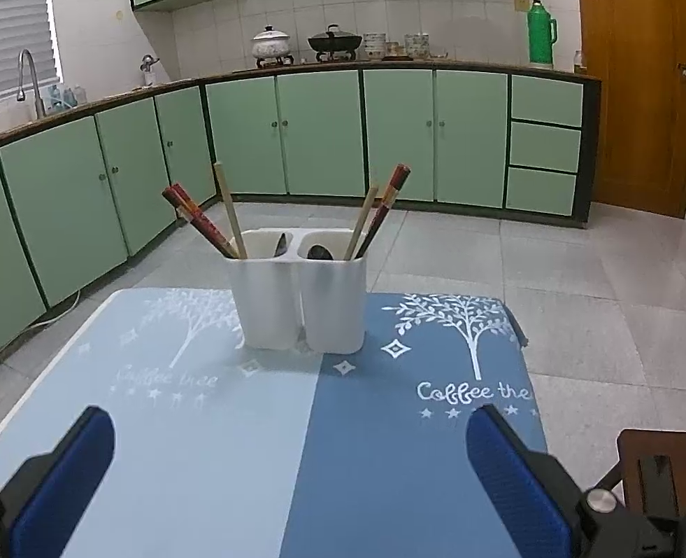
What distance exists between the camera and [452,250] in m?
1.847

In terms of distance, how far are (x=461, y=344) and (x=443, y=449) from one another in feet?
0.516

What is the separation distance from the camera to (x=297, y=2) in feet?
7.593

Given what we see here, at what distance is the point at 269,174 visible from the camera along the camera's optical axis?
2.415 metres

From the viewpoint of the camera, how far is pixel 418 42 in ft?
6.262

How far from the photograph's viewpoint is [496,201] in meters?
2.102

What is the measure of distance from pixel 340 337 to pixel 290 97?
6.500 ft

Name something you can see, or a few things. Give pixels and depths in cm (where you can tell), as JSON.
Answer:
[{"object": "small brown stool", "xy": [669, 467]}, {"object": "mat", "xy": [289, 498], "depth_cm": 31.8}]

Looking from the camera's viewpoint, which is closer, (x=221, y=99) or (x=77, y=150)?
(x=77, y=150)

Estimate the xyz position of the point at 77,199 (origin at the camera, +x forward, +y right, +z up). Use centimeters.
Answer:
(149.3, -107.5, 33.9)

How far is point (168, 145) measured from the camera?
2.037m

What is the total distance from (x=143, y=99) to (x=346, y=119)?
1.030 meters

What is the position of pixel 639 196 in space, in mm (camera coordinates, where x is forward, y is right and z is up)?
(2279, 1962, 544)

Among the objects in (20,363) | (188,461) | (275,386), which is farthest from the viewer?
(20,363)

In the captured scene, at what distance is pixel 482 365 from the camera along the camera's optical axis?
1.485ft

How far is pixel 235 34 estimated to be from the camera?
2.521 metres

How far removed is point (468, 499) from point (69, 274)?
5.670ft

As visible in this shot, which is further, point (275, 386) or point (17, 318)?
point (17, 318)
